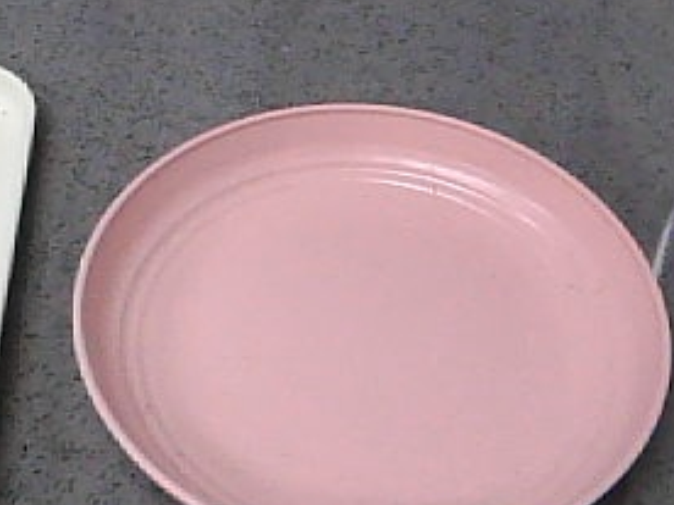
Distance between point [614, 403] and point [575, 159] please
In mm, please. Just the number. 140
Is point [25, 252] less than 1000 mm from the camera? yes
Point [406, 45] is how far from the camera (mm)? Just the number. 560
Distance of point [372, 367] from the lens (mm)? Just the number. 417
Let me know the depth of point [577, 313]. In mm, please. Just the number. 433
What is the depth value of point [579, 206] (mm)? Just the number. 451
